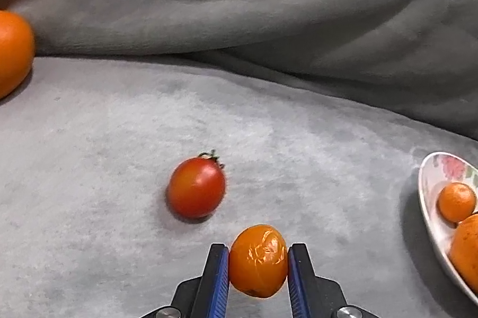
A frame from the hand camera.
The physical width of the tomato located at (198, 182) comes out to 3 cm.
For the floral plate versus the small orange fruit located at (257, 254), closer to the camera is the small orange fruit.
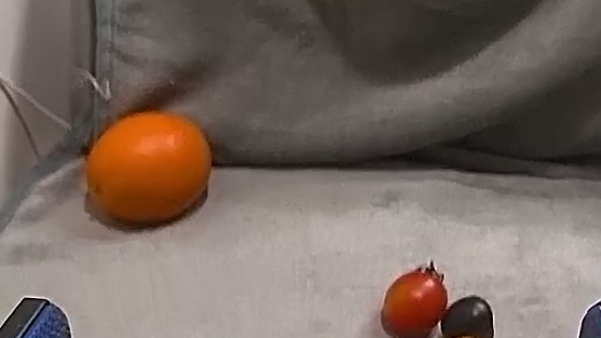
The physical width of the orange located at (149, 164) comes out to 7 cm.
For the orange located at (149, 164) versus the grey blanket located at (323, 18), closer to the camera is the orange.
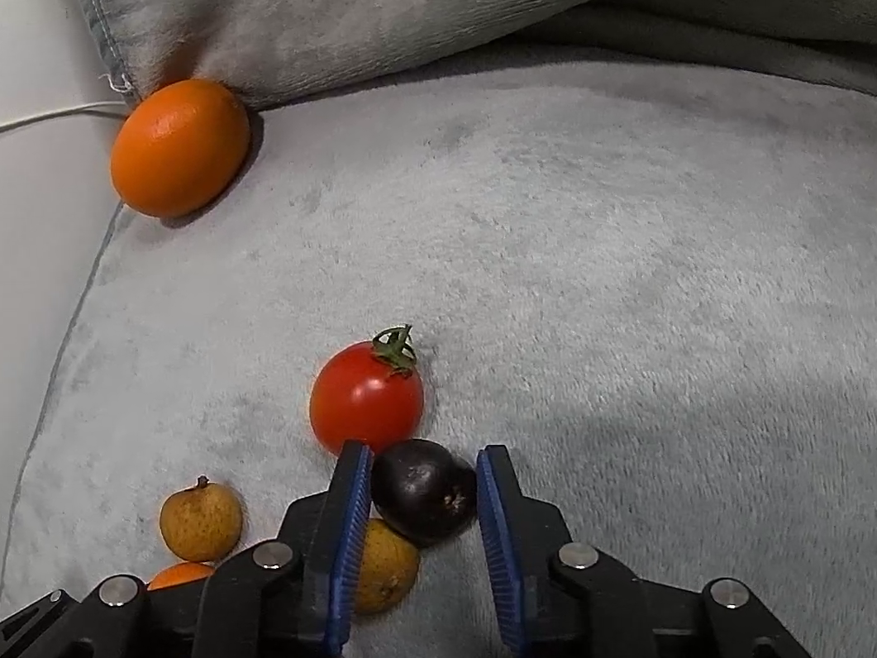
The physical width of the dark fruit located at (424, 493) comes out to 3 cm.
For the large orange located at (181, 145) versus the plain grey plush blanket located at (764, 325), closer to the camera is the plain grey plush blanket.
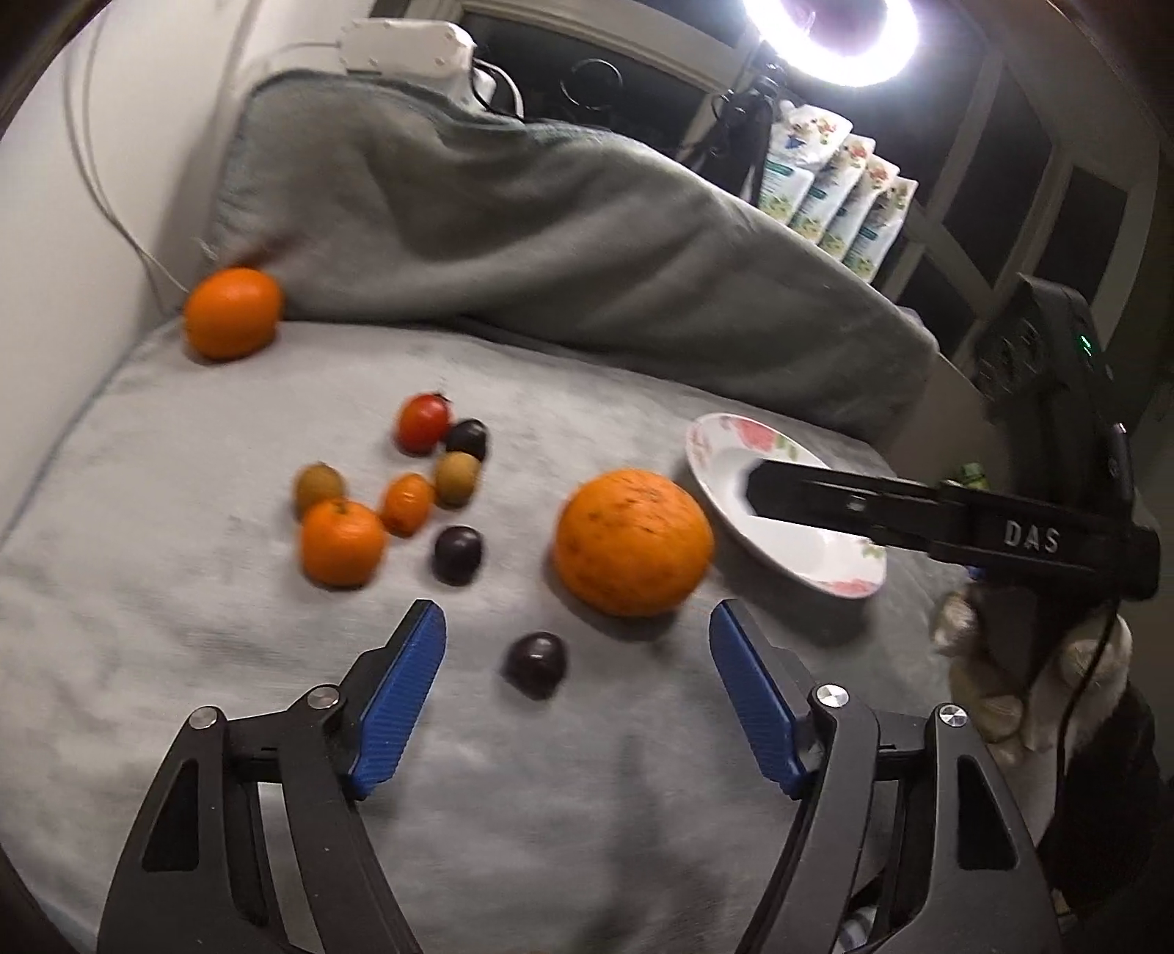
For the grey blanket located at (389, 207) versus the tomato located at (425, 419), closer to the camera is the tomato.
